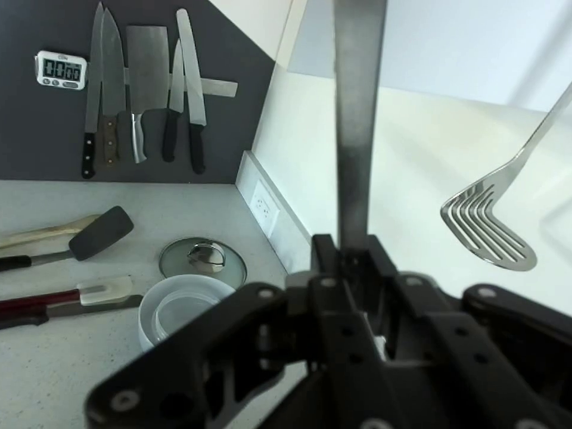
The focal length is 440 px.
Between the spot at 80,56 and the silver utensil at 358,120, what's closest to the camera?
Should be the silver utensil at 358,120.
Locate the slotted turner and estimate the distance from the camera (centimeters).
491,227, 41.6 cm
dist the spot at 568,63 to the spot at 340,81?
Close to 39.6 cm.
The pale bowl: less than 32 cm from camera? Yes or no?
no
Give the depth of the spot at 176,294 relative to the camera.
About 70.1 cm.
